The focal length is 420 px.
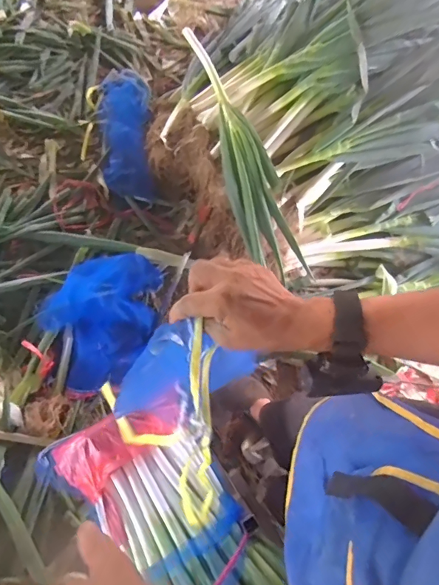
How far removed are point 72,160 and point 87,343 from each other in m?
0.614

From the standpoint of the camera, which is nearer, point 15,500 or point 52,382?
point 15,500

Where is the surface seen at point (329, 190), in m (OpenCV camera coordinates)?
(0.312, -0.287, 1.190)

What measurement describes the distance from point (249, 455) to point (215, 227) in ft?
2.059

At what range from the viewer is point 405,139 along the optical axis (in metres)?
1.114

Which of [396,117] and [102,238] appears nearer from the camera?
[396,117]

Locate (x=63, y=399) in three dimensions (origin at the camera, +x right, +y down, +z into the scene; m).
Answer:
(-0.403, 0.277, 1.087)

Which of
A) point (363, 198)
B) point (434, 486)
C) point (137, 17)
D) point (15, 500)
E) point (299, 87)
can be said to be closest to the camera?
point (434, 486)

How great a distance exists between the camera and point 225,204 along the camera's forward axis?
1.158 metres

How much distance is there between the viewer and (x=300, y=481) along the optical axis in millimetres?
644

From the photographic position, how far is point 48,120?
133.6 centimetres

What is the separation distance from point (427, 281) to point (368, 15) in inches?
28.02

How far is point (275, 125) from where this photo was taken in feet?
3.820

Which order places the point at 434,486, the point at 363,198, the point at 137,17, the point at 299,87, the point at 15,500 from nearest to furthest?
1. the point at 434,486
2. the point at 15,500
3. the point at 299,87
4. the point at 363,198
5. the point at 137,17

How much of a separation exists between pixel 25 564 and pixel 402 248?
49.18 inches

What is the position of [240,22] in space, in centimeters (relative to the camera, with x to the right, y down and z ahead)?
(7.3, -94.2, 147.0)

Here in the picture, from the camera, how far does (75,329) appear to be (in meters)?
1.153

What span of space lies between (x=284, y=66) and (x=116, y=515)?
111.8cm

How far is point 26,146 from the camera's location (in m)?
1.343

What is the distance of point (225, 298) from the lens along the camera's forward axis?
0.378 meters

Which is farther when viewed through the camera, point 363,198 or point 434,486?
point 363,198

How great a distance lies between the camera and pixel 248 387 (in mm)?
1118

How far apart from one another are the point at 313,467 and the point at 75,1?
68.72 inches
